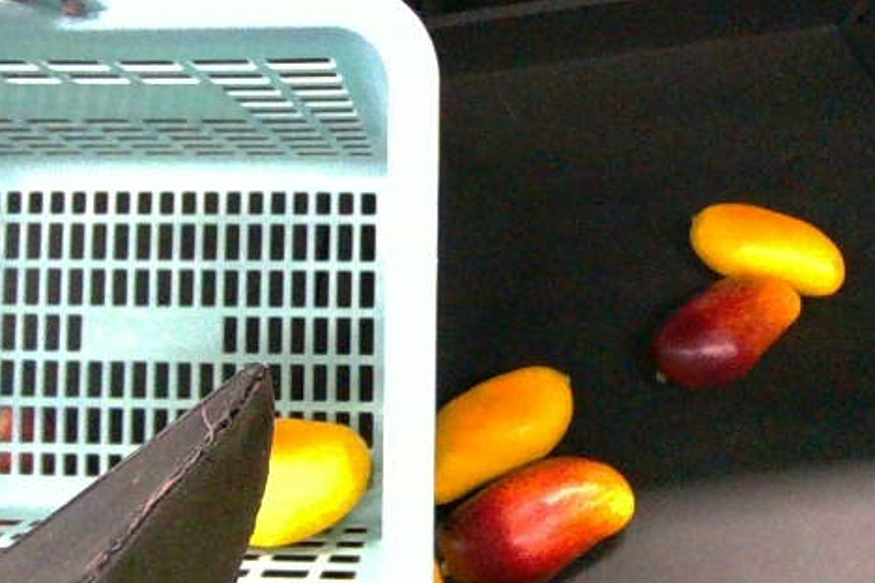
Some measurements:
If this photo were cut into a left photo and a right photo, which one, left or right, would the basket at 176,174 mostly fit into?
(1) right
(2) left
(2) left

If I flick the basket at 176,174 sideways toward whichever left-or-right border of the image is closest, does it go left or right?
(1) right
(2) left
(2) left

